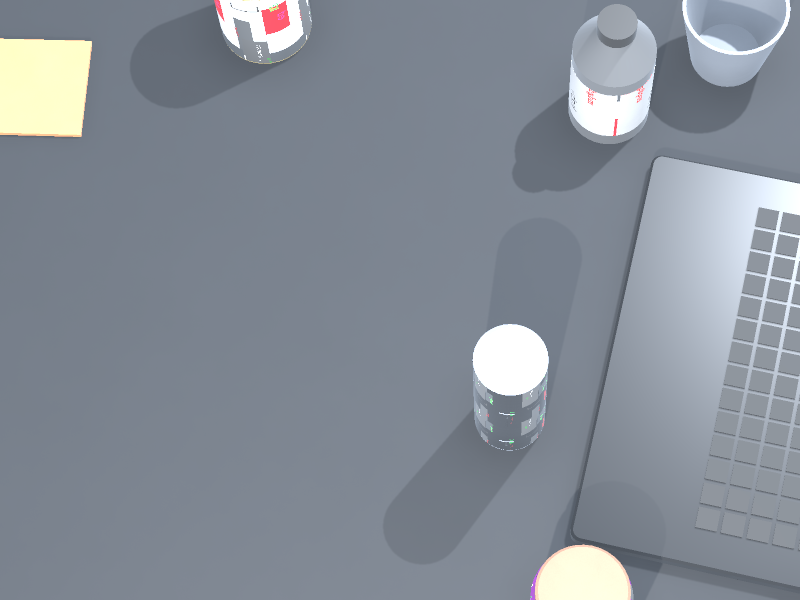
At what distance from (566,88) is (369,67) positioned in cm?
16.0

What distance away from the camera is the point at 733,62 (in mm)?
1653

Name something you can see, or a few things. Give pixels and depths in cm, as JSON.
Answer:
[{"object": "bottle", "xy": [611, 76], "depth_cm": 160.1}]

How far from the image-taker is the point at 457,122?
171.0 centimetres

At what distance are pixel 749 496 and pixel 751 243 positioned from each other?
203mm

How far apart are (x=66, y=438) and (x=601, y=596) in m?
0.44

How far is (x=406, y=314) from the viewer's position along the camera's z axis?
165.0 centimetres

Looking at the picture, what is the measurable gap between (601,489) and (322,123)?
377 millimetres

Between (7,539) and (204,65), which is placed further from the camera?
(204,65)

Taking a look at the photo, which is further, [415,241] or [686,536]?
[415,241]

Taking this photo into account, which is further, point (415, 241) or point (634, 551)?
point (415, 241)

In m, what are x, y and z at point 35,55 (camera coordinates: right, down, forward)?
(-0.298, -0.200, 1.744)

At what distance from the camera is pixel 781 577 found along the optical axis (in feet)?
5.08

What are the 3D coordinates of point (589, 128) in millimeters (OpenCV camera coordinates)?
(149, -135, 1681)

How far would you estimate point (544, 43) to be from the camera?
1.73 m

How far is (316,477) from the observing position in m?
1.60

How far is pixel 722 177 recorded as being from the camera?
166.9 cm

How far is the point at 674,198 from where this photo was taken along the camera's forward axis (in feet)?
5.46
